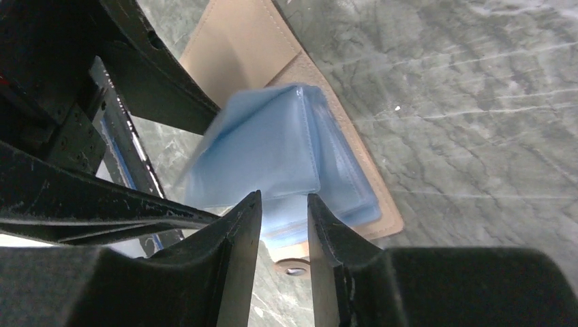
Operator: How do the surface at x=35, y=172 and the surface at x=73, y=86 compare, which is closer to the camera?
Robot: the surface at x=35, y=172
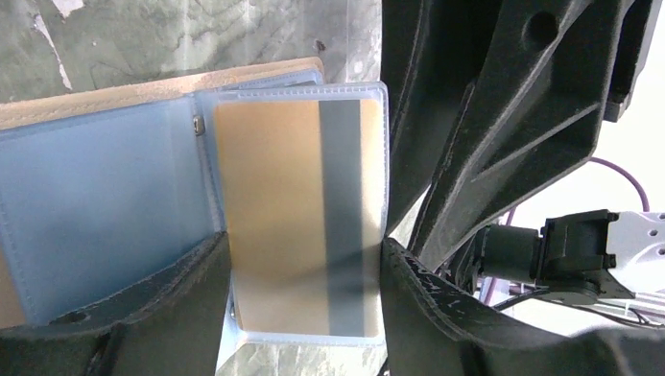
Operator: How do the surface at x=573, y=353 and the surface at x=58, y=6 compare, which is closer to the camera?
Robot: the surface at x=573, y=353
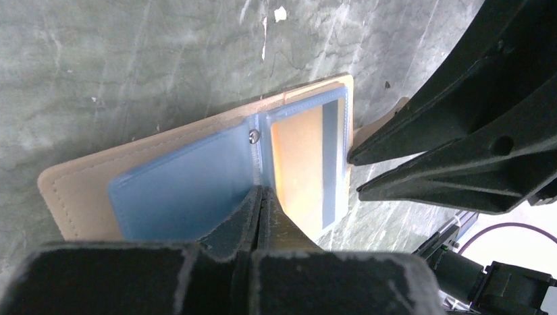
Operator: How do the surface at x=291, y=46 and the surface at x=541, y=294 compare, which is closer to the camera?
Robot: the surface at x=291, y=46
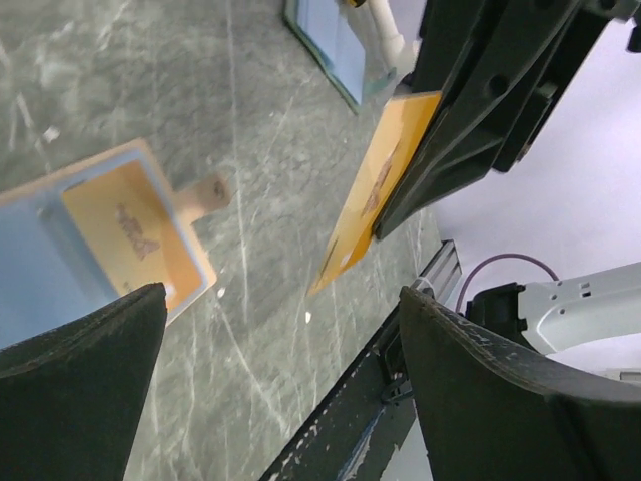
Operator: How do the surface at x=574, y=309 and the surface at x=179, y=210 compare, which is closer to the camera?
Robot: the surface at x=179, y=210
